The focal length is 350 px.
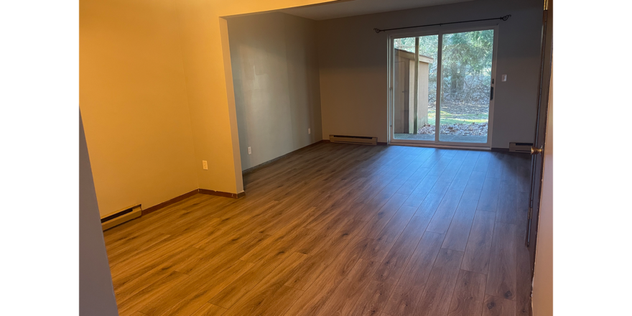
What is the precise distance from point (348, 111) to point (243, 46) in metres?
2.85

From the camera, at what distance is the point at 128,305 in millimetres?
2182

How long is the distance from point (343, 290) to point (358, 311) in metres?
0.23

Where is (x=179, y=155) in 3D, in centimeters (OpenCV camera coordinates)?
(-160, -3, 412)

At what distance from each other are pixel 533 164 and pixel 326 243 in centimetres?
164

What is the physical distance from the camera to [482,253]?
2.60 m

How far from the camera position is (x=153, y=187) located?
383cm

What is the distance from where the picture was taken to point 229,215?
142 inches

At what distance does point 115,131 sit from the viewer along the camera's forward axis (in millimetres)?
3402

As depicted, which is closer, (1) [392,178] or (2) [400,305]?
(2) [400,305]

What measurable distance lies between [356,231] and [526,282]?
1.31 metres

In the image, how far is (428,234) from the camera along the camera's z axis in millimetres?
2973

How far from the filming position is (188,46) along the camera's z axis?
3.97m

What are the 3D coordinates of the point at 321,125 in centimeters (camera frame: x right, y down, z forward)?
(11, -70, 751)

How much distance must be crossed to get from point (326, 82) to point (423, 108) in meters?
2.02

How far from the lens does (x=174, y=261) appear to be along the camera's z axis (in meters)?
2.71

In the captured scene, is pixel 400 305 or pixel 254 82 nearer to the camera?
pixel 400 305

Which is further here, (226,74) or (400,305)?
(226,74)

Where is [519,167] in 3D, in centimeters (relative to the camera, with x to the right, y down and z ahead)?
(281, 13, 486)

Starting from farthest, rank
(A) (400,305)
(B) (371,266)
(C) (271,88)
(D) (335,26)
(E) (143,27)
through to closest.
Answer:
(D) (335,26), (C) (271,88), (E) (143,27), (B) (371,266), (A) (400,305)

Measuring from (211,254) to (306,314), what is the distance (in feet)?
3.62

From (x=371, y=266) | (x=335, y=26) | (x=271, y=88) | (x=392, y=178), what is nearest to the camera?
(x=371, y=266)

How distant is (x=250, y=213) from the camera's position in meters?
3.65
